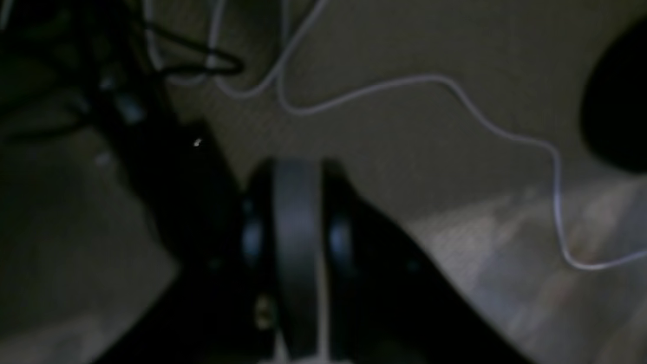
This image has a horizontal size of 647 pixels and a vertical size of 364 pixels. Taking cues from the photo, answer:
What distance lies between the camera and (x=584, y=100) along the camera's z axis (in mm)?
654

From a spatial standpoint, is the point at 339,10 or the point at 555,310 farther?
the point at 555,310

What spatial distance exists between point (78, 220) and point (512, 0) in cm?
60.1

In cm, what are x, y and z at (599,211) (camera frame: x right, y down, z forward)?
(41.8, 4.7, 72.6)

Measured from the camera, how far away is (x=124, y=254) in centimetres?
62.7

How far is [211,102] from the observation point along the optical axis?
0.588 meters

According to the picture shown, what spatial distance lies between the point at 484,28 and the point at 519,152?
0.584ft

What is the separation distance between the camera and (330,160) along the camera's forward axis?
63.9cm

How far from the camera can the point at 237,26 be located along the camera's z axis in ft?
1.833

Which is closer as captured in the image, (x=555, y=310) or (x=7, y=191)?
(x=7, y=191)

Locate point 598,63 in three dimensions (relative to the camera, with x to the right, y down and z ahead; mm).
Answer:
(355, -151, 636)

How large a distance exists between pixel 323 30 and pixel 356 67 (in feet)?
0.189

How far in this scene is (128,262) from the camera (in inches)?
24.89

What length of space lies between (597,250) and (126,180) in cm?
70.7

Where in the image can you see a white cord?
(459,90)

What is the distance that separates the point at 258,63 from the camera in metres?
0.579

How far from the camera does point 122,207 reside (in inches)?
23.75
